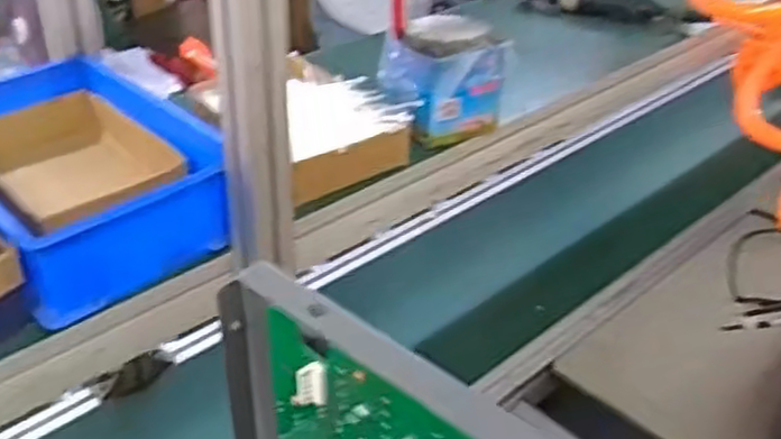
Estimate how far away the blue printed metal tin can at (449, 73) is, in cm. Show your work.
Edge pixels: (441, 14), (441, 147)
Real span ≈ 14.2 cm
Apparent span = 147 − 14 = 133 px
Focal length ≈ 800 px
Distance = focal length × real span / apparent span = 800 × 14.2 / 133 = 85.4 cm
